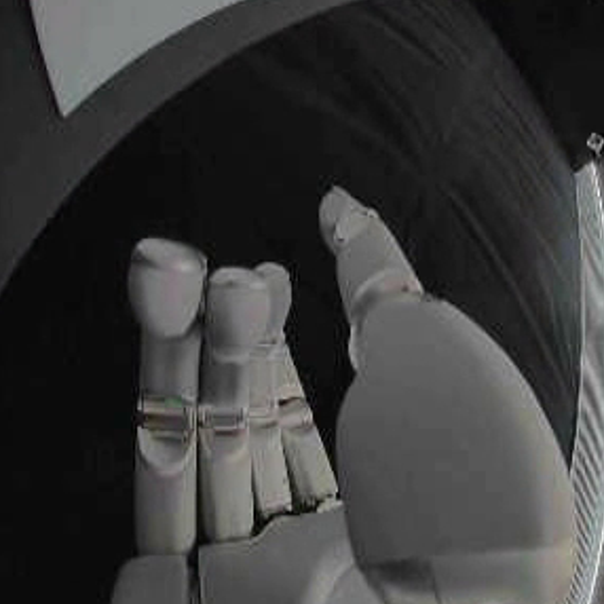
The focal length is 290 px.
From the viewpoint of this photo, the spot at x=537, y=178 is 1.31 meters away.
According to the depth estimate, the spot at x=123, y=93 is 0.18 meters from the camera.
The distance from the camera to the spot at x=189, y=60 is 0.22 meters.
